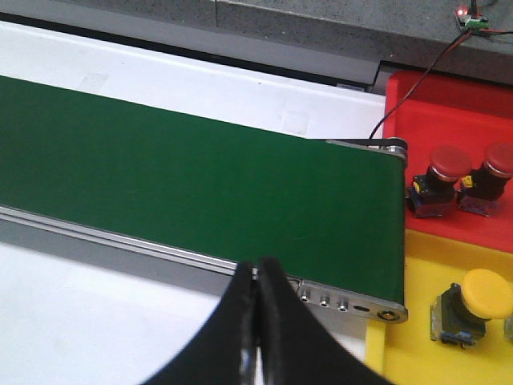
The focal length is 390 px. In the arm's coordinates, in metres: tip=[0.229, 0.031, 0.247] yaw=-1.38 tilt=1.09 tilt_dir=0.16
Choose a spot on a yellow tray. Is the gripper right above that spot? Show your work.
Yellow tray: at (401, 353)
Spot straight below the gripper: below the picture
Error right in the picture ~ 0.127 m
Error up in the picture ~ 0.059 m
Picture right, in the arm's axes = (cos(yaw), sin(yaw)) = (cos(-1.38), sin(-1.38)) = (0.190, -0.982)
Picture up, in the arm's axes = (-sin(yaw), cos(yaw)) = (0.982, 0.190)
Move = error right * picture right + error up * picture up = 0.127 * (0.190, -0.982) + 0.059 * (0.982, 0.190) = (0.082, -0.114) m
Target = tip + move = (0.229, 0.031) + (0.082, -0.114) = (0.311, -0.083) m
Distance to move = sqrt(0.082**2 + (-0.114)**2) = 0.140 m
Lined up (within 0.02 m)? 0.140 >= 0.02, so no
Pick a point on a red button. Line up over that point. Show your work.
Red button: at (450, 160)
Spot straight below the gripper: below the picture
Error right in the picture ~ 0.182 m
Error up in the picture ~ 0.201 m
Picture right, in the arm's axes = (cos(yaw), sin(yaw)) = (cos(-1.38), sin(-1.38)) = (0.190, -0.982)
Picture up, in the arm's axes = (-sin(yaw), cos(yaw)) = (0.982, 0.190)
Move = error right * picture right + error up * picture up = 0.182 * (0.190, -0.982) + 0.201 * (0.982, 0.190) = (0.232, -0.141) m
Target = tip + move = (0.229, 0.031) + (0.232, -0.141) = (0.461, -0.110) m
Distance to move = sqrt(0.232**2 + (-0.141)**2) = 0.271 m
Lined up already (within 0.02 m)? 0.271 >= 0.02, so no
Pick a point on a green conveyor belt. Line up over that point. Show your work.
Green conveyor belt: at (212, 188)
Spot straight below the gripper: below the picture
Error right in the picture ~ -0.033 m
Error up in the picture ~ 0.172 m
Picture right, in the arm's axes = (cos(yaw), sin(yaw)) = (cos(-1.38), sin(-1.38)) = (0.190, -0.982)
Picture up, in the arm's axes = (-sin(yaw), cos(yaw)) = (0.982, 0.190)
Move = error right * picture right + error up * picture up = -0.033 * (0.190, -0.982) + 0.172 * (0.982, 0.190) = (0.163, 0.065) m
Target = tip + move = (0.229, 0.031) + (0.163, 0.065) = (0.392, 0.096) m
Distance to move = sqrt(0.163**2 + 0.065**2) = 0.175 m
Lined up already (within 0.02 m)? 0.175 >= 0.02, so no
